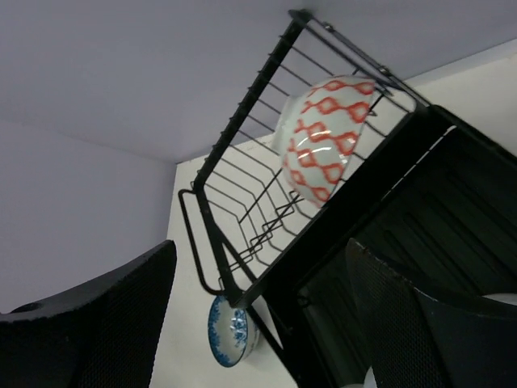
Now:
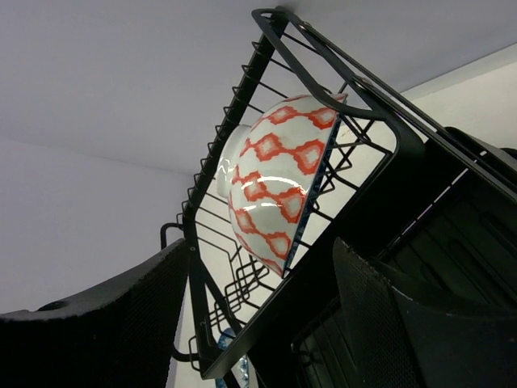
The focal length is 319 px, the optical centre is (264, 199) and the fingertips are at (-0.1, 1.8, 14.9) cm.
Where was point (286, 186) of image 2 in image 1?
[342, 131]
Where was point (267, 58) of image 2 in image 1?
[289, 46]
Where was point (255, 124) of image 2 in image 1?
[311, 92]
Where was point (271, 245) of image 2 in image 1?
[326, 174]
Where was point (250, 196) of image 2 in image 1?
[314, 139]
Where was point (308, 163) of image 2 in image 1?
[359, 116]
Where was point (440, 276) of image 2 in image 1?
[418, 221]
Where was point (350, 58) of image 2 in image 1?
[364, 53]
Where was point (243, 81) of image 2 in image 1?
[267, 65]
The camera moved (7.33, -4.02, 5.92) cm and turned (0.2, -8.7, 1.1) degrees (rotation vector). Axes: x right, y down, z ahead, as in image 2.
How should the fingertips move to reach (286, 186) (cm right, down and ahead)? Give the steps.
Match in image 1: (342, 131)
Lens distortion: small
With the camera's turn undone = (342, 131) rotated by (-0.2, 8.7, -1.1) degrees = (394, 127)
Disparity in x = 394 - 286 = 108 px
Pixels from centre = 394 - 264 = 130 px
Depth = (focal length × move right - pixels from centre × move ahead) / disparity = (319 × 7.33 - 130 × 5.92) / 108 = (2338.27 - 769.6) / 108 = 1568.67 / 108 = 14.5 cm
Right of the camera = (x - centre x) × depth / focal length = (286 - 264) × 14.5 / 319 = 1.0 cm
Down from the camera = (y - centre y) × depth / focal length = (186 - 199) × 14.5 / 319 = -0.6 cm
From the fingertips = (right, down, depth) - fingertips = (1.0, -0.6, 14.5) - (-0.1, 1.8, 14.9) = (1.1, -2.4, -0.4) cm
Would the fingertips close on that exact spot? no
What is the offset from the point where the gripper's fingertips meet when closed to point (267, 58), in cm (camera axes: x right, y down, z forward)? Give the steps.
Match in image 1: (289, 46)
Lens distortion: small
With the camera's turn undone = (289, 46) rotated by (-0.2, 8.7, -1.1) degrees = (336, 43)
Disparity in x = 336 - 267 = 69 px
Pixels from centre = 336 - 264 = 72 px
Depth = (focal length × move right - pixels from centre × move ahead) / disparity = (319 × 7.33 - 72 × 5.92) / 69 = (2338.27 - 426.24) / 69 = 1912.03 / 69 = 27.7 cm
Right of the camera = (x - centre x) × depth / focal length = (267 - 264) × 27.7 / 319 = 0.3 cm
Down from the camera = (y - centre y) × depth / focal length = (58 - 199) × 27.7 / 319 = -12.2 cm
From the fingertips = (right, down, depth) - fingertips = (0.3, -12.2, 27.7) - (-0.1, 1.8, 14.9) = (0.4, -14.0, 12.8) cm
Would the fingertips close on that exact spot? no
